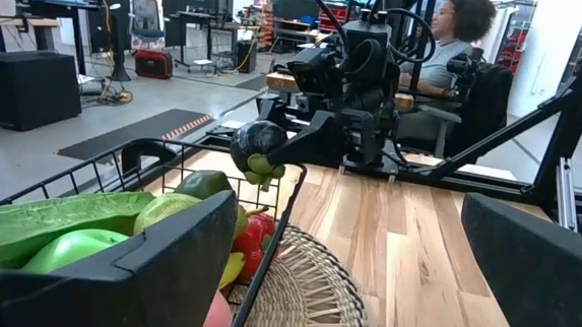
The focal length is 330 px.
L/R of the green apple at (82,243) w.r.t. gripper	left
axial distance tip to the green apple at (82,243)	9.5 cm
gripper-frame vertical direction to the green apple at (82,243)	down
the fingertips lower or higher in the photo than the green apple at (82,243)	higher
